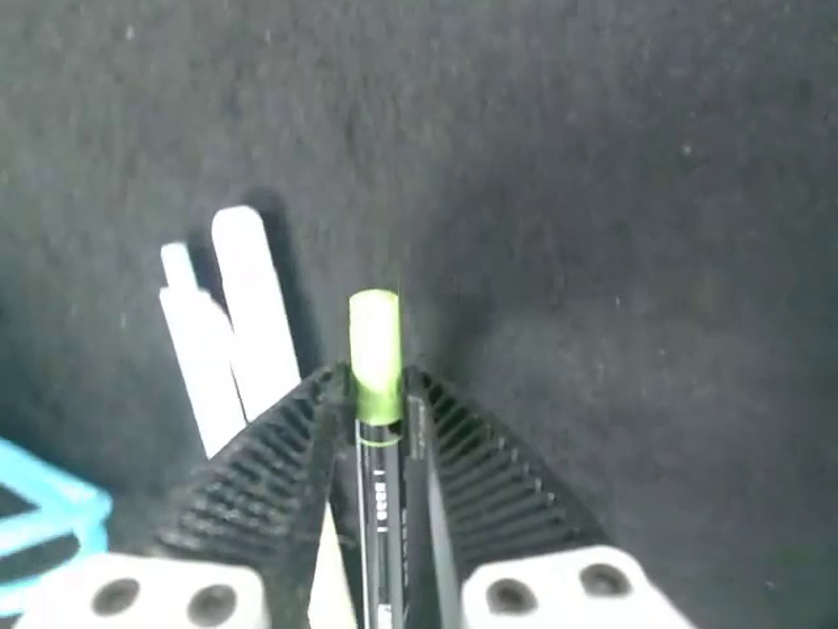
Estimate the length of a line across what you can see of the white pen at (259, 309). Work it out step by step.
Physical span ≈ 1.3 cm
Opposite edges: (231, 315), (285, 304)
Apparent span = √((285 - 231)² + (315 - 304)²) = 55 px
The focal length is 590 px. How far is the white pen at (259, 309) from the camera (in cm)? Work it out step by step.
Depth = focal length · physical span / apparent span = 590 · 1.3 / 55 = 13.9 cm
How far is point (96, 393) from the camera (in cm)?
15.7
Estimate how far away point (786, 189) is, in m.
0.137
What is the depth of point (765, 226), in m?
0.139
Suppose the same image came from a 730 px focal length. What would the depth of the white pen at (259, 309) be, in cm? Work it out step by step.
Depth = focal length · physical span / apparent span = 730 · 1.3 / 55 = 17.3 cm
